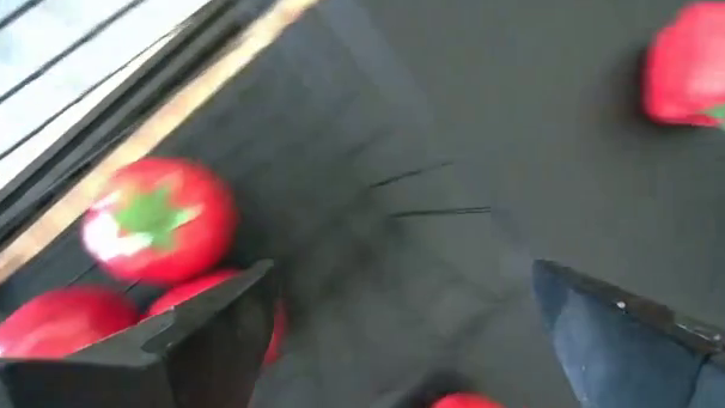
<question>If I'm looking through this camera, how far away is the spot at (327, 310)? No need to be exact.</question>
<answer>Around 26 centimetres.</answer>
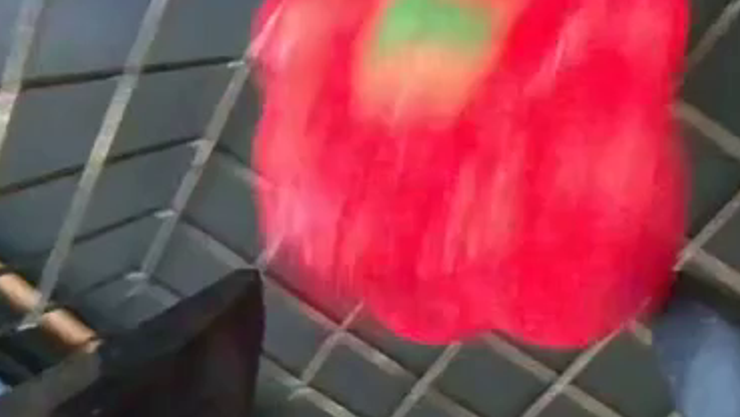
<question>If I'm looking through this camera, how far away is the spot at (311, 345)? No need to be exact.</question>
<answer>Around 19 centimetres.</answer>
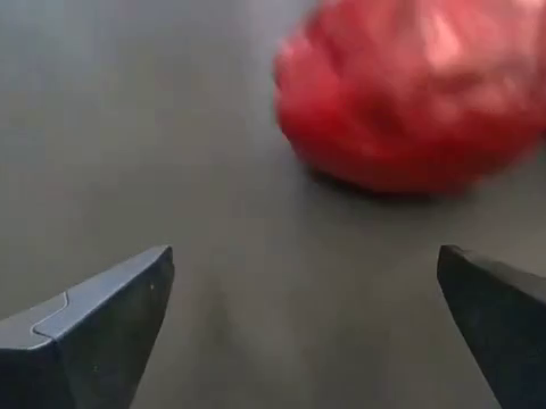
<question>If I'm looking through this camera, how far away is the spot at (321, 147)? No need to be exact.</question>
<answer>Around 12 centimetres.</answer>
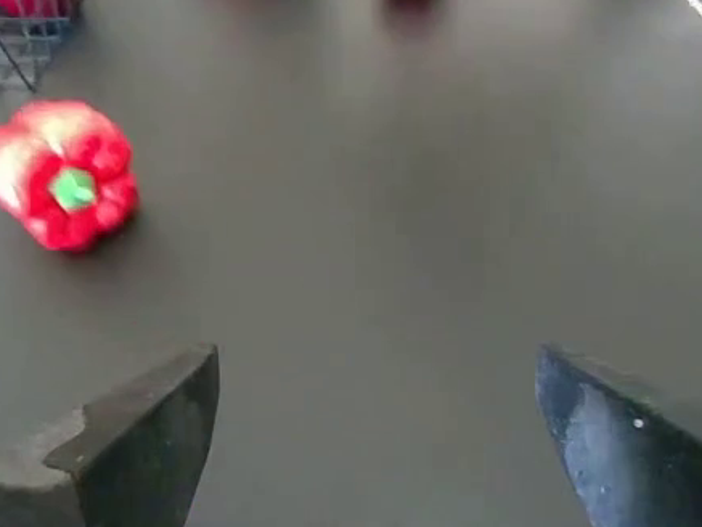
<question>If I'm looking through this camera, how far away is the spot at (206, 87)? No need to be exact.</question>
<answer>Around 38 centimetres.</answer>
